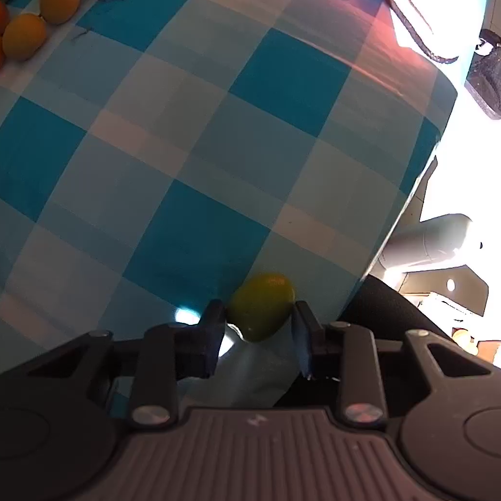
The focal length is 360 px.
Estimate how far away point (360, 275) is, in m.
0.19
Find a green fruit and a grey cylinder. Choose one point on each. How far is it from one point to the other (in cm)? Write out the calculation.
Green fruit: at (259, 306), depth ≈ 14.1 cm
Grey cylinder: at (445, 240), depth ≈ 37.4 cm
Gap in the image plane ≈ 21.7 cm
Depth gap = 37.4 - 14.1 = 23.3 cm
Total distance = √(gap in the image plane² + depth gap²) = √(21.7² + 23.3²) = 31.8 cm
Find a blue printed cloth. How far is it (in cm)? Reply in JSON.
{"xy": [232, 113], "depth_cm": 19.1}
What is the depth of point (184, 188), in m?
0.18
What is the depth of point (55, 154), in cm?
17.3
